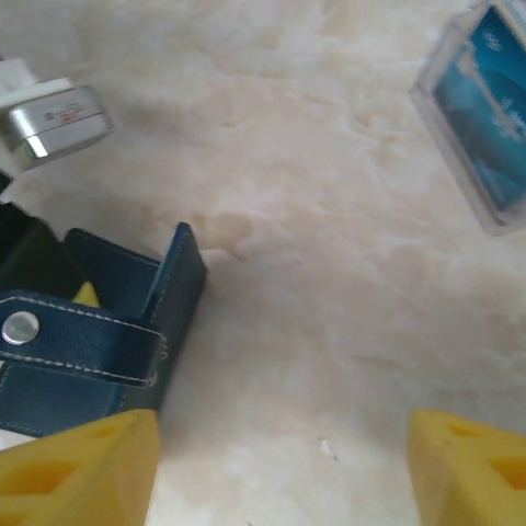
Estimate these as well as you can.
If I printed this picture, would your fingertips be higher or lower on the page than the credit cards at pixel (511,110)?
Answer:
Lower
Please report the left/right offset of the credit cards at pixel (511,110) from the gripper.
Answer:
Right 10.7 centimeters
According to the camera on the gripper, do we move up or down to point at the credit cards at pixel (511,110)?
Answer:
Up
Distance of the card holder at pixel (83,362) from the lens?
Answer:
13.0 centimeters
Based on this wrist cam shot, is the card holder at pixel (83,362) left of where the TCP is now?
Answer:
Yes
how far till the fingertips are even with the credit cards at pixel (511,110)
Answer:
14.1 centimeters
